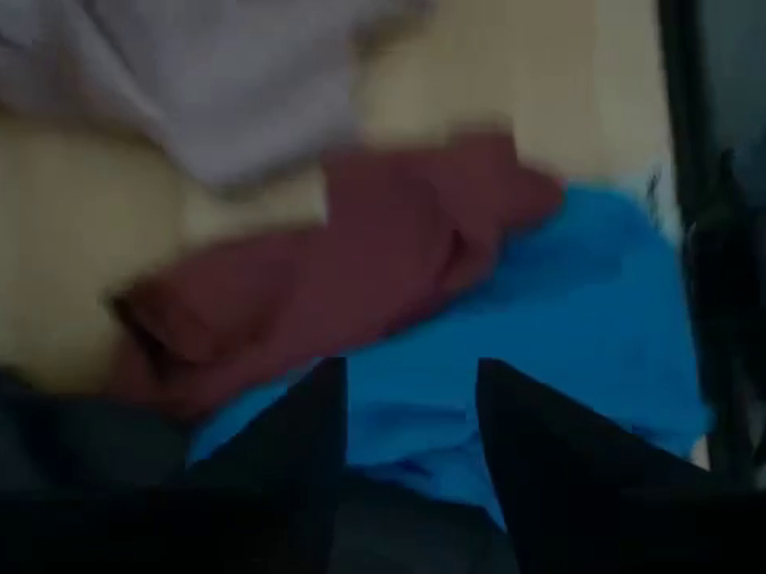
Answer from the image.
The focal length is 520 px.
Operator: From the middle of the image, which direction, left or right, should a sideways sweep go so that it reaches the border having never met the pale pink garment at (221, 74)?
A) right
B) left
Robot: A
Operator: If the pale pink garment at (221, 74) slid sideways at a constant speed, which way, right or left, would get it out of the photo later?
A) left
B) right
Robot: B
